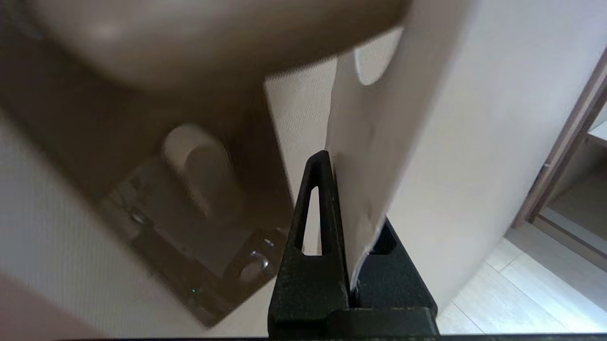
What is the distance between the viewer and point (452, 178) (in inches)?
18.59

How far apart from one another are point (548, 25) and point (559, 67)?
0.150 m

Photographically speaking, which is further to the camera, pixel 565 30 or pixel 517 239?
pixel 517 239

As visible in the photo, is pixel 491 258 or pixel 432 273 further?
pixel 491 258

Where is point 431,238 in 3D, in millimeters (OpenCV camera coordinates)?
(230, 118, 552)

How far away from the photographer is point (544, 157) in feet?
2.585

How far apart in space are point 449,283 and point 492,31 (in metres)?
0.683

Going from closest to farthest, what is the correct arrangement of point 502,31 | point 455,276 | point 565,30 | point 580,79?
point 502,31, point 565,30, point 580,79, point 455,276

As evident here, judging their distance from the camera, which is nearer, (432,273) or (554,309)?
(432,273)

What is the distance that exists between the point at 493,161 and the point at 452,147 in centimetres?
19.7

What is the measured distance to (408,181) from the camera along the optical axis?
0.391 meters

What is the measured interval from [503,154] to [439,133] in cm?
28.2

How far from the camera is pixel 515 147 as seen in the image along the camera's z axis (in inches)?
23.30

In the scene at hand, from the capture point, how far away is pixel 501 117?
1.551 ft

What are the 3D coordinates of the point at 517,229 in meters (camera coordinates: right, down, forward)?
(0.714, 0.189, 1.016)

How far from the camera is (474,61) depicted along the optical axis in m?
0.344

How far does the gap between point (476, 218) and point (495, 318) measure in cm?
42.1

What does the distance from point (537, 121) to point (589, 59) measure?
0.531 feet

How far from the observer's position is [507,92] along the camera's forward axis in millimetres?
442

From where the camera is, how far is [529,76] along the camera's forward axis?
466 millimetres

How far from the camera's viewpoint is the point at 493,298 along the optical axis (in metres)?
0.913

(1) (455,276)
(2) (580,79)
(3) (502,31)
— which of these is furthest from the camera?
(1) (455,276)

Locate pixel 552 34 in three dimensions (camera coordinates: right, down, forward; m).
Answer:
(0.359, -0.199, 0.440)
